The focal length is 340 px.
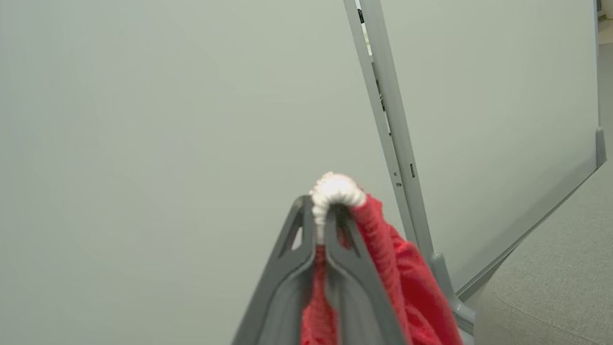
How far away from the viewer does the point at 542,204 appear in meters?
1.12

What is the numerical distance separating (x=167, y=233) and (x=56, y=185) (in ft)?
0.54

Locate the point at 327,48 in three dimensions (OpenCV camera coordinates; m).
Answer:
(0.039, -0.229, 0.636)

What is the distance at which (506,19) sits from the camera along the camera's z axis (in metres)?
0.90

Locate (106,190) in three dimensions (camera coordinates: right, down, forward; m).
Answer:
(-0.283, 0.026, 0.481)

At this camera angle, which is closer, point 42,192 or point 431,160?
point 42,192

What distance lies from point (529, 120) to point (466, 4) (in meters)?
0.43

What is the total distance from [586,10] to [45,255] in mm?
1591

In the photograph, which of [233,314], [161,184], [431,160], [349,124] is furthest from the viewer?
[431,160]

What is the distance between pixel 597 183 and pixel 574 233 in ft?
0.74

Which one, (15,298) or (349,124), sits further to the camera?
(349,124)

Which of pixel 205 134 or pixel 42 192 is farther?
pixel 205 134

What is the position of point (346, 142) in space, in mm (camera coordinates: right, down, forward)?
(83, -62, 694)

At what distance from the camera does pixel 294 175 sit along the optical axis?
64.1cm

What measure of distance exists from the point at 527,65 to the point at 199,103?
37.03 inches

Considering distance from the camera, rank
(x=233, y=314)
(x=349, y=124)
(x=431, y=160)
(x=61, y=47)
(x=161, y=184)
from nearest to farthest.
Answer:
(x=61, y=47) < (x=161, y=184) < (x=233, y=314) < (x=349, y=124) < (x=431, y=160)

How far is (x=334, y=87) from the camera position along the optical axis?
66.0cm

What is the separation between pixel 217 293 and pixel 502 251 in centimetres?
87.6

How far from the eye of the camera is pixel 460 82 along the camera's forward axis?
84.1cm

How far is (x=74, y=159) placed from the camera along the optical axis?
1.486 feet

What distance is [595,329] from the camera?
446 millimetres

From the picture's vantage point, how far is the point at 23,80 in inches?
16.18

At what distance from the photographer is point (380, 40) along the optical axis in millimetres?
700
